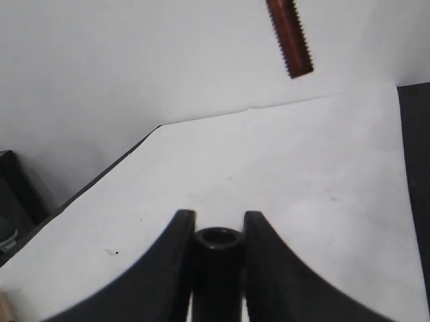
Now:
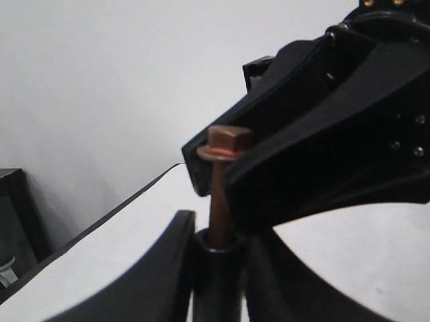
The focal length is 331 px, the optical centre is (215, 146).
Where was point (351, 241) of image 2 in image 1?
[315, 167]
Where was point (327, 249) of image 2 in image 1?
[294, 176]
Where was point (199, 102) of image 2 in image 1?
[172, 60]
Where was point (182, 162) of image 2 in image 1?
[165, 124]
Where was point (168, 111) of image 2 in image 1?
[143, 73]
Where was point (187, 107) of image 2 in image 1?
[161, 67]
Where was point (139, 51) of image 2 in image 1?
[106, 15]
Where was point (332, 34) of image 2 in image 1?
moved
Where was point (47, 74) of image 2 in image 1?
[19, 50]
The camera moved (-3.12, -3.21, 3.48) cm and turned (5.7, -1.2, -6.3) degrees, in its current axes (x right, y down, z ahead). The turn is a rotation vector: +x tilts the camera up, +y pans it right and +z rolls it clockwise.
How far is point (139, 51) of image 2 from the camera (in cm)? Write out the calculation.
Match in image 1: (106, 15)
Lens distortion: small
With the camera's turn undone = (106, 15) rotated by (-5.7, 1.2, 6.3) degrees = (130, 42)
Parallax in x = 130 - 139 = -9 px, too small to triangulate
Depth by eye ≈ 83.5 cm
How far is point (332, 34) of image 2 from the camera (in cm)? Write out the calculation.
Match in image 1: it moved, so can't triangulate
Depth by eye ≈ 14.8 cm
